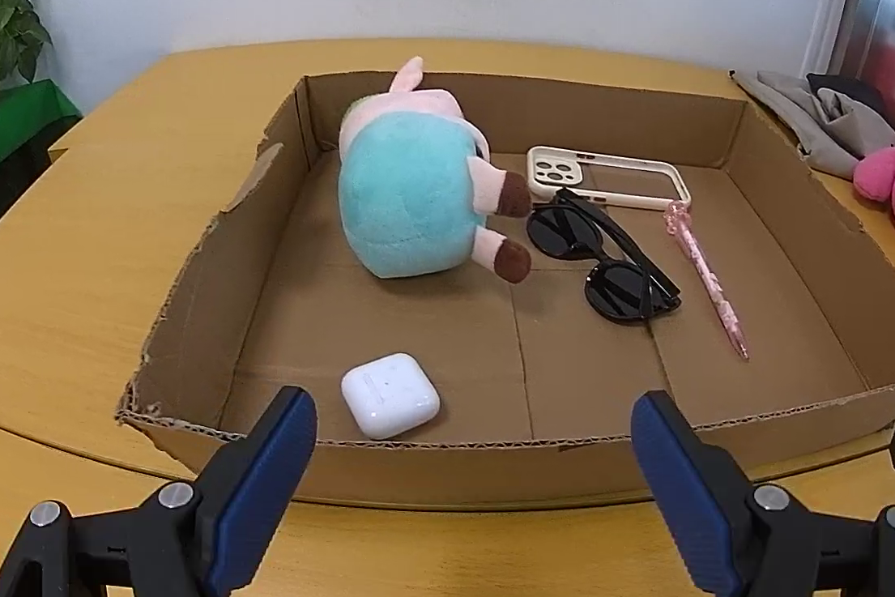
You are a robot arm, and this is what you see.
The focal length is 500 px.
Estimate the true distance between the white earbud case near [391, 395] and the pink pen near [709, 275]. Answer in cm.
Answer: 23.6 cm.
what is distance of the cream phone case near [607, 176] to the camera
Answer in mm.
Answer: 441 mm.
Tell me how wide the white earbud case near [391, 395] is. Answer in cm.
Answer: 4.2 cm.
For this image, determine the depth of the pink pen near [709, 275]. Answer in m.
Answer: 0.327 m.
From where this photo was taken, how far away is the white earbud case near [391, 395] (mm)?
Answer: 230 mm.
